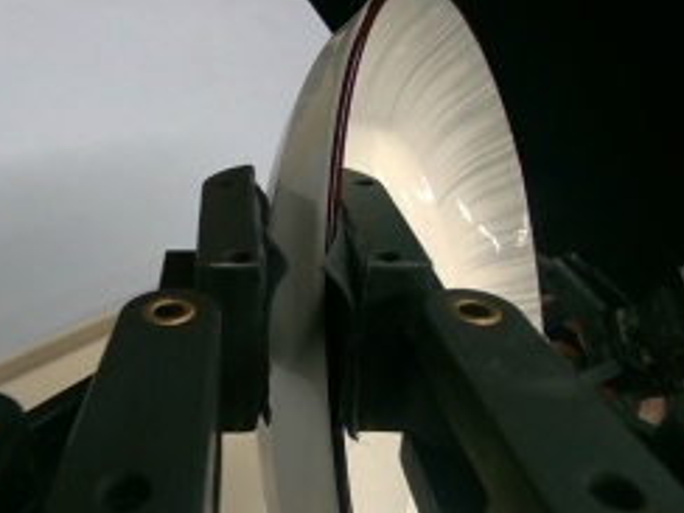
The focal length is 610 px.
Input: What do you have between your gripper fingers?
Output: A white, shallow dish that looks like a plate or bowl is between my fingers.
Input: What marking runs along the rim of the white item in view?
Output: A thin dark red line
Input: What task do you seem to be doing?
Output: Gripping and handling a dish
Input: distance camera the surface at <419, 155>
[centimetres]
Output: 21.9cm
